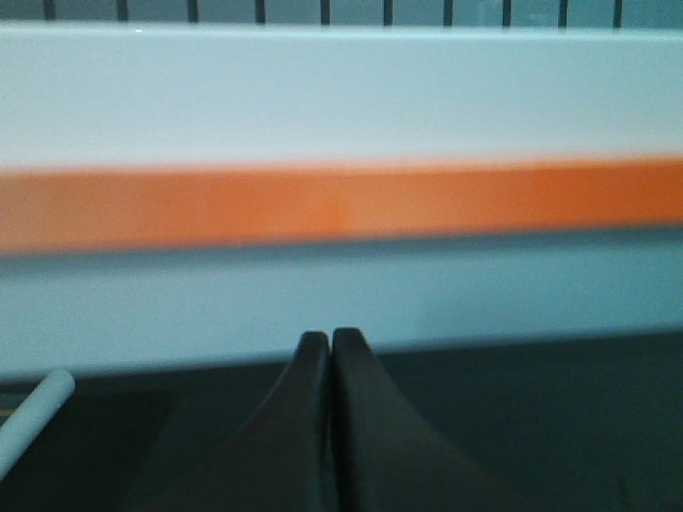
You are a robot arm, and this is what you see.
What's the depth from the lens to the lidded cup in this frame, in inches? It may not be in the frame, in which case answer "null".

null

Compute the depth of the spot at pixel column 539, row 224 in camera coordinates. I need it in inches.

Its depth is about 20.3 inches.

